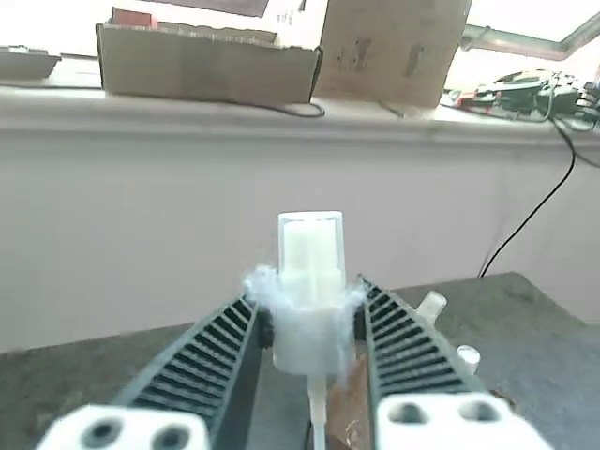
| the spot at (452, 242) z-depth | 25.4 inches |
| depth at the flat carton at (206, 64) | 13.7 inches |
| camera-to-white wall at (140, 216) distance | 16.8 inches |
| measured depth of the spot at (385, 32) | 17.5 inches |
